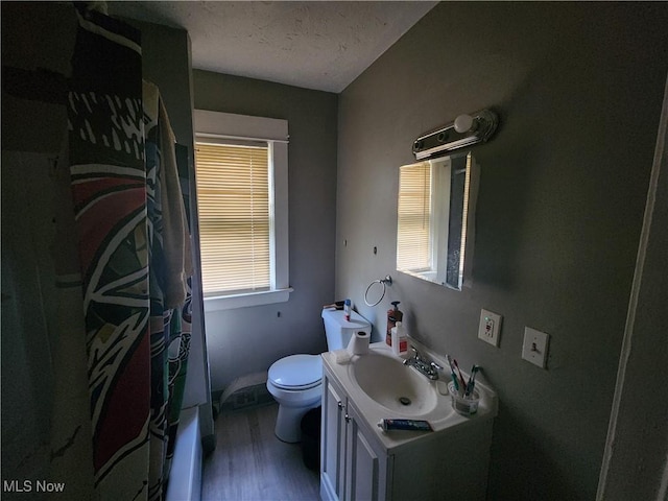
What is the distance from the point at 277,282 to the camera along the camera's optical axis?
6.75 ft

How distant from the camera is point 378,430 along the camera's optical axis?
0.89 meters

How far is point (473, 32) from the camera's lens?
39.6 inches

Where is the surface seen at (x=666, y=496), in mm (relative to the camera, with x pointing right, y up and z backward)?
(386, -286, -311)

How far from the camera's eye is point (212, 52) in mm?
1525

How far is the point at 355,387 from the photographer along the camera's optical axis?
1094 mm

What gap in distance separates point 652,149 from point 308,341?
6.98ft

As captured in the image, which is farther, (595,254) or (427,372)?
(427,372)

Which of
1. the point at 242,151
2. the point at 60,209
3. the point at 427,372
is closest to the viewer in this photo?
the point at 60,209

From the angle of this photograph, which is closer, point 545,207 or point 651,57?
point 651,57

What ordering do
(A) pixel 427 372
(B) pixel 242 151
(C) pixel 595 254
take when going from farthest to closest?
(B) pixel 242 151 → (A) pixel 427 372 → (C) pixel 595 254

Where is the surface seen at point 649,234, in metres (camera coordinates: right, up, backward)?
(0.39, 0.02, -0.33)

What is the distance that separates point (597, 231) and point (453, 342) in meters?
0.66

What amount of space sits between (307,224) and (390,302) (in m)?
0.91

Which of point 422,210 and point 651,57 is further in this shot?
point 422,210

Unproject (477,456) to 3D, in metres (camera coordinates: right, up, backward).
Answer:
(0.53, -0.76, -0.99)

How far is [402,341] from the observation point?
1312mm

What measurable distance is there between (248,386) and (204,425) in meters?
0.41

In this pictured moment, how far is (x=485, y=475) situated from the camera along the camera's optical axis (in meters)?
1.02

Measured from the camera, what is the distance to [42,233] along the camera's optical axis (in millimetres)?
537

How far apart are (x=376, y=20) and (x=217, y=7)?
72 centimetres

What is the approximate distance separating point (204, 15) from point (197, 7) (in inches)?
2.0

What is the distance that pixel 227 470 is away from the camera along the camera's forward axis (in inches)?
61.3
